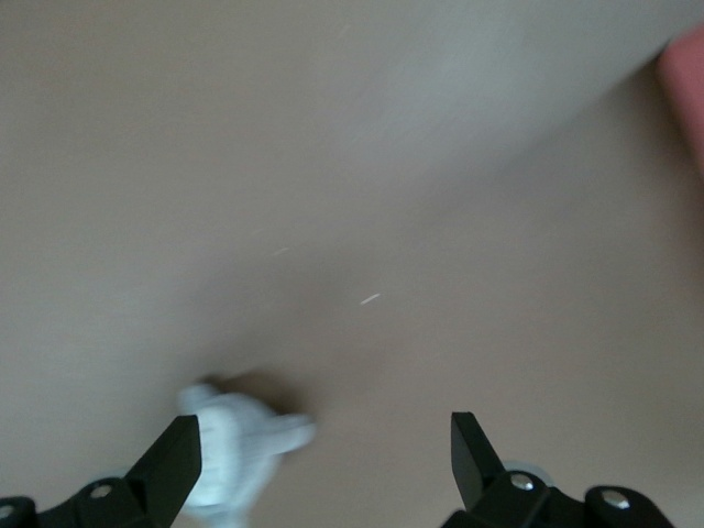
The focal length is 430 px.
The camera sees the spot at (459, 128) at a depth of 340 millimeters.
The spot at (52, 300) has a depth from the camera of 358 millimeters.
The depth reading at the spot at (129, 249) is 352 millimeters.
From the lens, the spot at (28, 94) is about 331 millimeters away.
